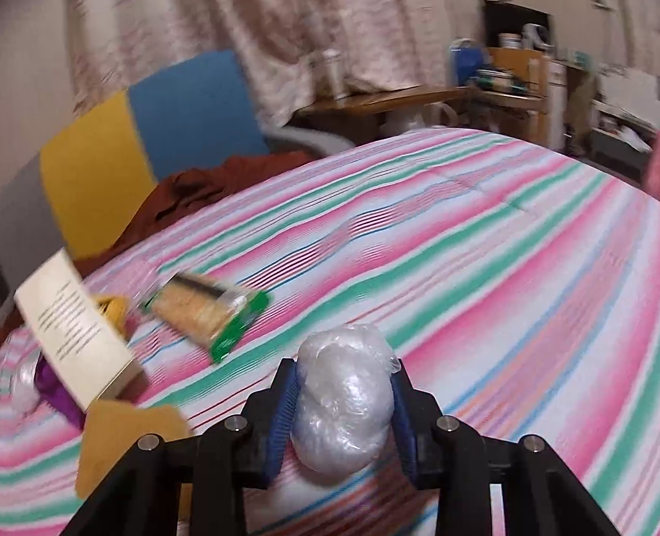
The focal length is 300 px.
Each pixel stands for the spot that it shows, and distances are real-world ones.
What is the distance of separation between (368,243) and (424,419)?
173 millimetres

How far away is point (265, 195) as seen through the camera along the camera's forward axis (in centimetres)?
37.5

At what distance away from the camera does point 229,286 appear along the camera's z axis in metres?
0.20

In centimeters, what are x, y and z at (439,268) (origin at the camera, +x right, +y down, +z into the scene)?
(7.5, 0.0, 19.4)

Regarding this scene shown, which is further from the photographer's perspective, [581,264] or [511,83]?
[511,83]

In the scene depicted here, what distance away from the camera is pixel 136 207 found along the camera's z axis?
76.5 cm

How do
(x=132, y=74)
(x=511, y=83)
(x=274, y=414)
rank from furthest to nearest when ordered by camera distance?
(x=511, y=83) > (x=132, y=74) > (x=274, y=414)

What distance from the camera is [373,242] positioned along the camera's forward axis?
234 millimetres

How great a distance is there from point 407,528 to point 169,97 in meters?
1.05

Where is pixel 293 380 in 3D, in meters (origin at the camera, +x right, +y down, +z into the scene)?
(-0.013, 0.039, 0.098)

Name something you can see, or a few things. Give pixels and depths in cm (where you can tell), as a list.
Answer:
- crumpled clear plastic-wrap ball [345,400]
- striped tablecloth [515,288]: 16.3 cm

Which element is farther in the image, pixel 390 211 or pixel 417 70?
pixel 417 70

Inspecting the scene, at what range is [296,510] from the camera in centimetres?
9.2

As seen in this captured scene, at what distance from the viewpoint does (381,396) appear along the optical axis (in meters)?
0.09

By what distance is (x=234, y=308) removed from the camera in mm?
184

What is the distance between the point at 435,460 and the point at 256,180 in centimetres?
57.8

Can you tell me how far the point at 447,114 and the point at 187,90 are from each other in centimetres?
87.2

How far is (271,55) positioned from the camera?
91.2cm
